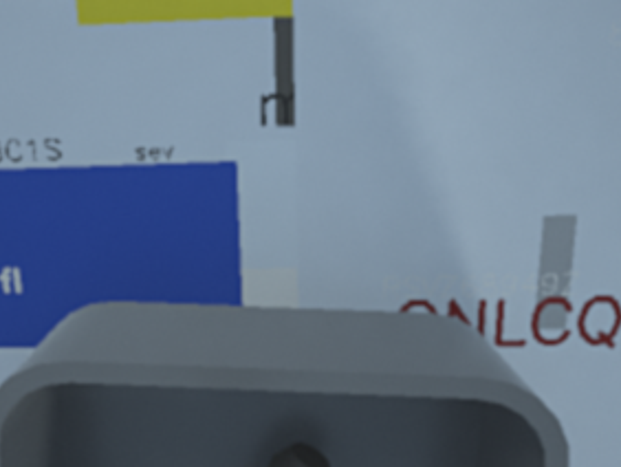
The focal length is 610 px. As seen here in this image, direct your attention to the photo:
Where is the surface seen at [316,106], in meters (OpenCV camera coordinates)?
(0.001, -0.039, 0.193)

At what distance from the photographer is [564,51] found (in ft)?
0.639

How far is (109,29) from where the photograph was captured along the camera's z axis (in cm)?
18.4

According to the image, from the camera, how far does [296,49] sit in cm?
18.9

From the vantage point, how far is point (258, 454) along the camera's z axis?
214mm

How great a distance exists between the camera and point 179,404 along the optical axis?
20.8 cm

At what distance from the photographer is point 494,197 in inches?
7.98

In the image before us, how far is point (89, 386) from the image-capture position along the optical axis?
0.670ft

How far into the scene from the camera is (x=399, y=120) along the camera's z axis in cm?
19.6

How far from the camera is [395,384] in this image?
0.525 feet
